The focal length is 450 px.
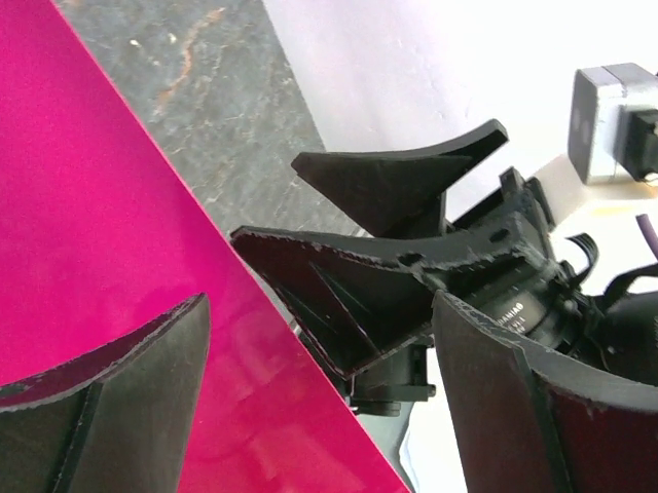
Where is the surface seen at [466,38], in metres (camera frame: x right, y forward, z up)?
(0.165, 0.534, 0.250)

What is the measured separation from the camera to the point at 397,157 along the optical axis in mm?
258

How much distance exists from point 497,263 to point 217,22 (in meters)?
0.452

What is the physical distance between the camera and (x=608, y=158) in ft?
0.589

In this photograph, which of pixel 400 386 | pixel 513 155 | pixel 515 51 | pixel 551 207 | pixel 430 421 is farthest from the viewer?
pixel 430 421

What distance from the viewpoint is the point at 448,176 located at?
0.255 meters

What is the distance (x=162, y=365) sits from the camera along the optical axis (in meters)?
0.104

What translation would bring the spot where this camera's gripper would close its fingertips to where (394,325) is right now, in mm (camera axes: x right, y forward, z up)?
(30, 39, -14)

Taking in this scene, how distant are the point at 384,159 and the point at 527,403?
19.6cm

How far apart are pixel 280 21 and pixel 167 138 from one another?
0.281 metres

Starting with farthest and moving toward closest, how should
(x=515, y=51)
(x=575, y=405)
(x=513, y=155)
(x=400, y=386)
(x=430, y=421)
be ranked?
(x=430, y=421), (x=513, y=155), (x=515, y=51), (x=400, y=386), (x=575, y=405)

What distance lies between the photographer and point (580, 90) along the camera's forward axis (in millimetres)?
189

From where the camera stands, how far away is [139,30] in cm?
39.6

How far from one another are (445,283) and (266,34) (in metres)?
0.497

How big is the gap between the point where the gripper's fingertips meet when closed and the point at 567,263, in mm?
131

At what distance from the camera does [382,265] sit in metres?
0.174

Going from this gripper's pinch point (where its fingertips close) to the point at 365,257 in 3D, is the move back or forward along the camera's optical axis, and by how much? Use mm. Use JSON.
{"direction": "forward", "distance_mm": 27}

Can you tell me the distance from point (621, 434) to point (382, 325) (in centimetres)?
13.6

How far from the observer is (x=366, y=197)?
0.275 meters

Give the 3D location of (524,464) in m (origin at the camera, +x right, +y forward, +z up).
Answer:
(0.036, 0.082, -0.041)

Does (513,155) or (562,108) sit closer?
(562,108)

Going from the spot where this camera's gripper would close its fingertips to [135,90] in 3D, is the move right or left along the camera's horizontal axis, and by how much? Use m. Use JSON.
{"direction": "left", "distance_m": 0.165}

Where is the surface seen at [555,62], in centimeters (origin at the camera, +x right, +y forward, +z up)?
(26.1, 51.1, 21.3)

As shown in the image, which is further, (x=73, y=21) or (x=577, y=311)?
(x=73, y=21)

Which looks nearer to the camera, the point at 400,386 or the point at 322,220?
the point at 400,386

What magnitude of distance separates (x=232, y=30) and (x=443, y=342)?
48.2 centimetres

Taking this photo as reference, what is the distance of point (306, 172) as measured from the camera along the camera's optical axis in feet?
0.900
